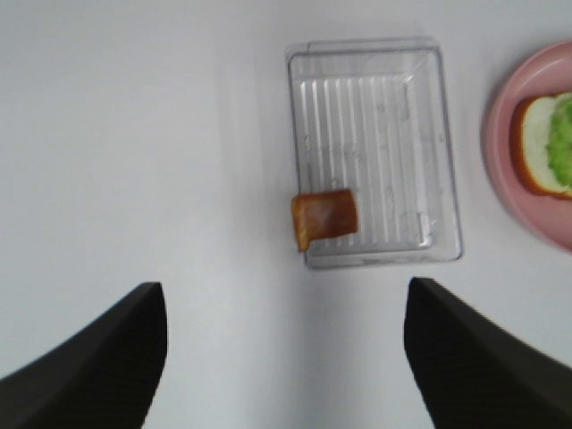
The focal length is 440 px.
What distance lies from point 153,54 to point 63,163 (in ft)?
0.419

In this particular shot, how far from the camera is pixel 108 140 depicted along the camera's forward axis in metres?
0.402

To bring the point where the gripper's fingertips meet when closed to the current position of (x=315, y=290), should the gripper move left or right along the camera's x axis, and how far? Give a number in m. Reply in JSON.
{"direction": "right", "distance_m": 0.029}

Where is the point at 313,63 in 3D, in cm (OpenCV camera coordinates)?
(2.6, -11.6, 39.3)

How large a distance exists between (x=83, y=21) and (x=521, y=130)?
41.2 cm

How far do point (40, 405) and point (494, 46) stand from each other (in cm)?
47.4

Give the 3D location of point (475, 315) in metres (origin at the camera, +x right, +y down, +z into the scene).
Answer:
(0.042, 0.026, 0.096)

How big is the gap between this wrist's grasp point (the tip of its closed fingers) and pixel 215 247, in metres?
0.289

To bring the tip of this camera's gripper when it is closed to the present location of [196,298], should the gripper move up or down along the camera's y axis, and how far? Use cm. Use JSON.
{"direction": "down", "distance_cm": 6.2}

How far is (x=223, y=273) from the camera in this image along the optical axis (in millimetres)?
401

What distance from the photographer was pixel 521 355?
8.1cm

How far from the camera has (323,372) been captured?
1.314 ft

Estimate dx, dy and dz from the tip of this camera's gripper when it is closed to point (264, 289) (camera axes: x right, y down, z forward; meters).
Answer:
(-0.018, 0.054, 0.282)

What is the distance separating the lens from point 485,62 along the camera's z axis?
1.417ft

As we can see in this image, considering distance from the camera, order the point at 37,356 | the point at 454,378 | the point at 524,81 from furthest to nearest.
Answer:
the point at 524,81, the point at 37,356, the point at 454,378

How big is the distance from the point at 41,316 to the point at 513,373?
409 millimetres

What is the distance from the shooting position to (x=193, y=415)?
39.1cm

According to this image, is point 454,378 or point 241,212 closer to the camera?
point 454,378

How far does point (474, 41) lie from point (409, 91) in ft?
0.269

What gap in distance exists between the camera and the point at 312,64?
0.398 meters

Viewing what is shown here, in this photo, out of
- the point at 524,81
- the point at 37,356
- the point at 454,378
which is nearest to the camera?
the point at 454,378

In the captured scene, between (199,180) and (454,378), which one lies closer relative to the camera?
(454,378)

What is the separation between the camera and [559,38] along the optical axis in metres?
0.438

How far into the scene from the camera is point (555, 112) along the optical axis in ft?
1.322

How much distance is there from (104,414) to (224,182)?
0.329 metres

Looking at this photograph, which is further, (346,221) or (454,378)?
(346,221)

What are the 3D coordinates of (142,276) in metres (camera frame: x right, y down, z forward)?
(-0.127, 0.073, 0.396)
